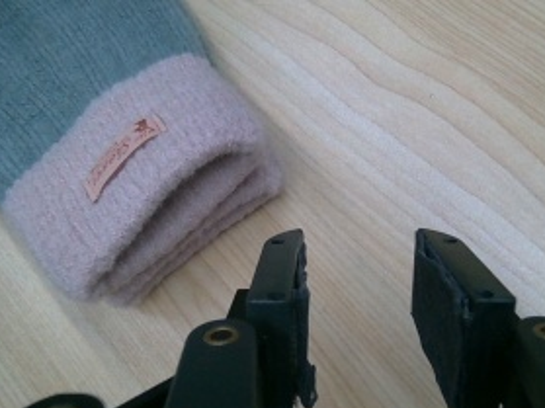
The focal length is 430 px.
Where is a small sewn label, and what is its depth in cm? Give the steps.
Pixel: (147, 127)
Edges: (86, 190), (157, 118)
Size in the image = sqrt((157 - 86)^2 + (190 - 118)^2) = 101 px
Actual size: about 3.1 cm
Depth = focal length * actual size / size in the image = 430 * 3.1 / 101 = 13.2 cm
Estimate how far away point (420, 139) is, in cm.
17.0
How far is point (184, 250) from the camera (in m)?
0.155
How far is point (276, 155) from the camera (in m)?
0.170
